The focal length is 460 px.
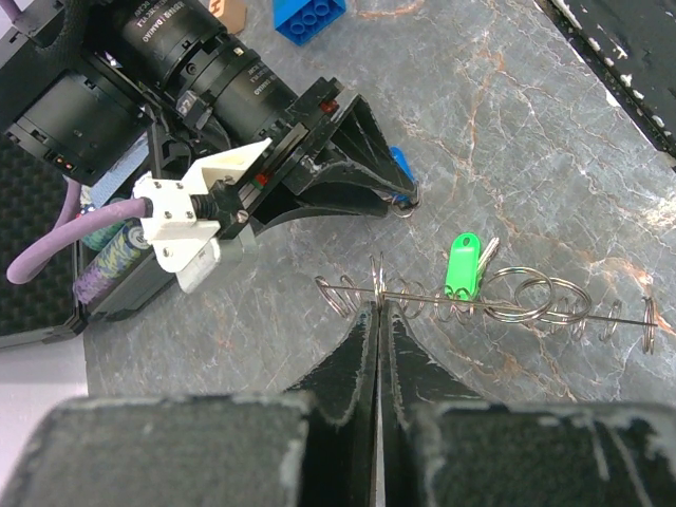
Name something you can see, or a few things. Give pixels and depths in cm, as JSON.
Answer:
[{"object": "green key", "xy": [463, 264], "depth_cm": 30.1}]

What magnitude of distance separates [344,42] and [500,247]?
0.251 m

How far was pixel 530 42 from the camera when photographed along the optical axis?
297 mm

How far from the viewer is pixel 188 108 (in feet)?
0.851

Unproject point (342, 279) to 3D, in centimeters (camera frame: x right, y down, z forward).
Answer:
(0.5, 2.1, 37.8)

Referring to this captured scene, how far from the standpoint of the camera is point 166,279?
1.726 ft

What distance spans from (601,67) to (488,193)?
0.102 m

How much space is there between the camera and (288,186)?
0.257 m

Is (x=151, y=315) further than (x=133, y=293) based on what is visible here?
Yes

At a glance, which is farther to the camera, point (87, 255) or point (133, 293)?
point (87, 255)

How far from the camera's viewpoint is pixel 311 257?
0.407 metres

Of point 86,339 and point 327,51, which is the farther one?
point 86,339

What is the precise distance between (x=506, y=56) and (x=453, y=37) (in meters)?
0.051

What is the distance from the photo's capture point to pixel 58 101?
0.792 feet

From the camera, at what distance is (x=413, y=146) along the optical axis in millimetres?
350

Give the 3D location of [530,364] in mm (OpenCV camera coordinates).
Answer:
(117, 68, 266)

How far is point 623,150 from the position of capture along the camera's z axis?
248 millimetres

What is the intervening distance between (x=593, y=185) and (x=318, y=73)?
0.921 feet
